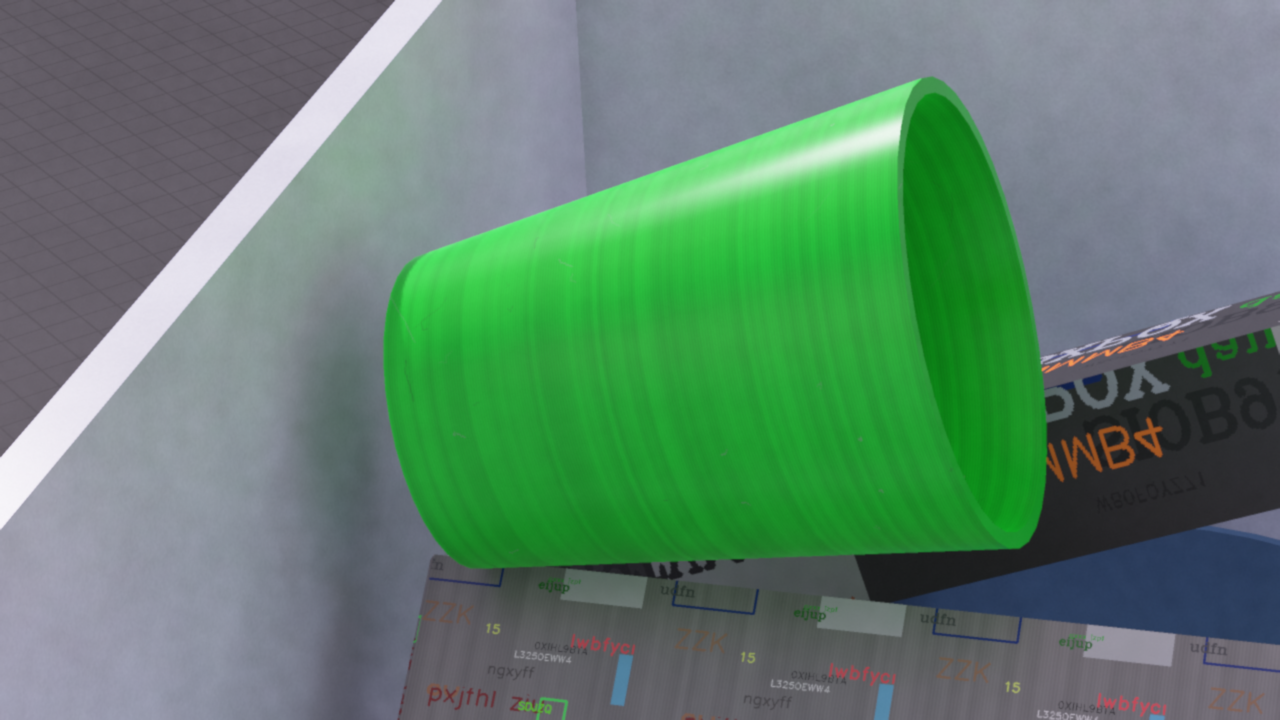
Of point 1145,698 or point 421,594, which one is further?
point 421,594

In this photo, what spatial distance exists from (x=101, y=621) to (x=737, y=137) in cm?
28.0

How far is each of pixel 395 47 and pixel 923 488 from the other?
6.14 inches

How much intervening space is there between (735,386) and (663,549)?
4.5 cm

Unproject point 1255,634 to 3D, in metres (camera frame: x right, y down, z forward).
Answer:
(0.136, 0.061, 0.802)

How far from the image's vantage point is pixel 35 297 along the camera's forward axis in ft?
3.32

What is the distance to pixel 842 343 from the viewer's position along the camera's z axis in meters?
0.63

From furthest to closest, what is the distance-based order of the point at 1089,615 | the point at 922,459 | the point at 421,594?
the point at 1089,615, the point at 421,594, the point at 922,459

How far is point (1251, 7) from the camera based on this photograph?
790 mm

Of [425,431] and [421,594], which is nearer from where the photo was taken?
[425,431]

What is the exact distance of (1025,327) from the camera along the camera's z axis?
0.70m

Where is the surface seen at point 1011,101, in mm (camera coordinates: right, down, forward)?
(83, -58, 816)

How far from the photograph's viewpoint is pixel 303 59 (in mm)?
1153

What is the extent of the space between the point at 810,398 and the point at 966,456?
70 mm

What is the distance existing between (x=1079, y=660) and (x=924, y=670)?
0.03m

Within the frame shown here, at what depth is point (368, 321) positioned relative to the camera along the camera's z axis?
71.6 centimetres

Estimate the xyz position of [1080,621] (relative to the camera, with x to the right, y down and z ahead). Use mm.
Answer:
(99, 58, 813)

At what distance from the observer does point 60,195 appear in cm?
107.1

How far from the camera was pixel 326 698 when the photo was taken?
0.71m

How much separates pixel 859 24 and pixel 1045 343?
0.289 ft

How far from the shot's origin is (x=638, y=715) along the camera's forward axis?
0.68 metres

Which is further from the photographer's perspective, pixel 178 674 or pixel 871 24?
pixel 871 24

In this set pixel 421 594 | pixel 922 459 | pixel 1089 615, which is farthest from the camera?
pixel 1089 615
